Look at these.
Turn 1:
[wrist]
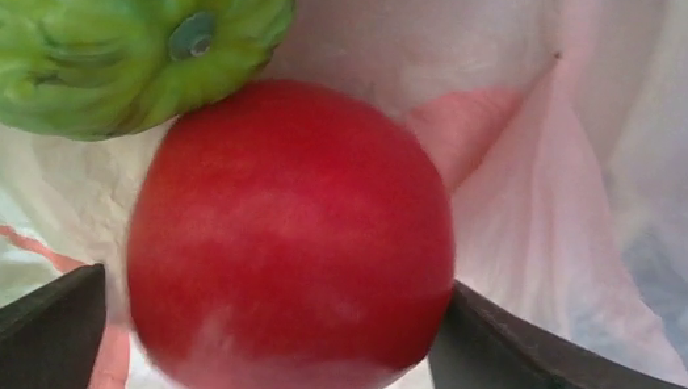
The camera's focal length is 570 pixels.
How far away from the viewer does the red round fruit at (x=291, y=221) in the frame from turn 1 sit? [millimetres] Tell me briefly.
Approximately 103 mm.

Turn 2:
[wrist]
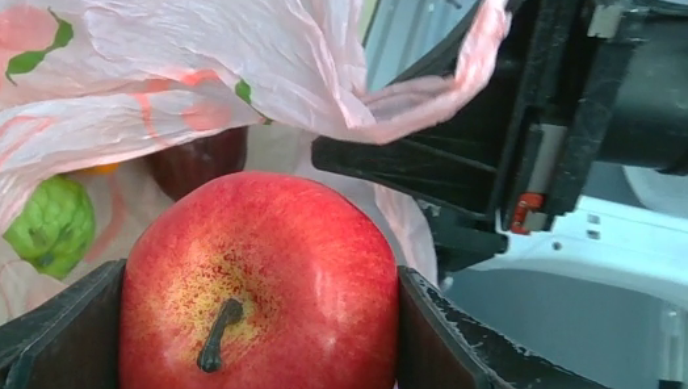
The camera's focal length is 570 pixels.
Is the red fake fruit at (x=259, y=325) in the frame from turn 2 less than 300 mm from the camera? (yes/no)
yes

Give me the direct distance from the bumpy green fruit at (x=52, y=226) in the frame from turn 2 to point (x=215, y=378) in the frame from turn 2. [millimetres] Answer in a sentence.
It comes to 228 mm.

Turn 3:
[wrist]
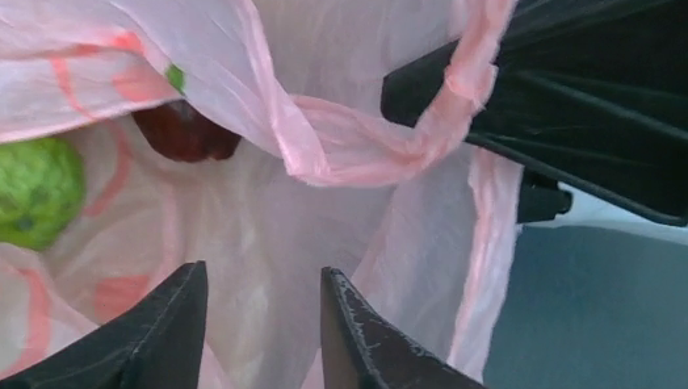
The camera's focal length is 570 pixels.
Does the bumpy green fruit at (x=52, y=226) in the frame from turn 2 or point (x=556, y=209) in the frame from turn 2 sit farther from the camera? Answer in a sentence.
That would be the bumpy green fruit at (x=52, y=226) in the frame from turn 2.

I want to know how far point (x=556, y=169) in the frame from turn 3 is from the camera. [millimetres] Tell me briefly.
145 mm or so.

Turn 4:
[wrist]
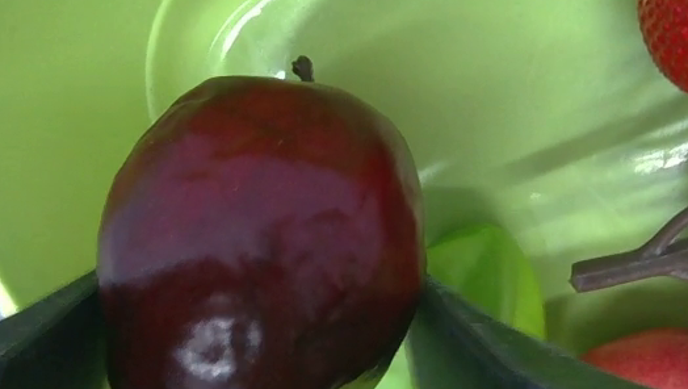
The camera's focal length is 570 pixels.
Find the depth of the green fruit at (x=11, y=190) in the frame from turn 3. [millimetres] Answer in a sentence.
It's 262 mm away.

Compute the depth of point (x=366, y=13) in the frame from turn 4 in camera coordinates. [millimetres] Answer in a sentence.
I'd estimate 153 mm.

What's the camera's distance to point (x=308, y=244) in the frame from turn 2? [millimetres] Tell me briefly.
Somewhere near 121 mm.

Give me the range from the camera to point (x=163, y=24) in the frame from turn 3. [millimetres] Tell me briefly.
Close to 174 mm.

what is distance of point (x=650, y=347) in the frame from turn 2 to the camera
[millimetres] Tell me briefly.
Roughly 710 mm from the viewpoint.

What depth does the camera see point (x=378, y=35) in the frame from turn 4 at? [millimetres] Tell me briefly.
About 155 mm.

